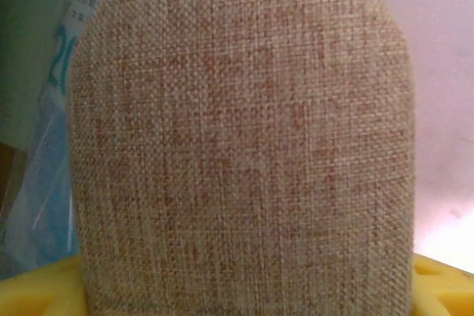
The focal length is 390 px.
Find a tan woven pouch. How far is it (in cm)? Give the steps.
Pixel: (241, 131)
Opposite edges: (71, 155), (412, 155)
Size in the image = 412 - 71 = 341 px
Actual size ~ 5.4 cm
Distance = focal length * actual size / size in the image = 390 * 5.4 / 341 = 6.2 cm
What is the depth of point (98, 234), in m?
0.06
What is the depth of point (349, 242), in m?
0.06
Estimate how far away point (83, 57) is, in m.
0.06
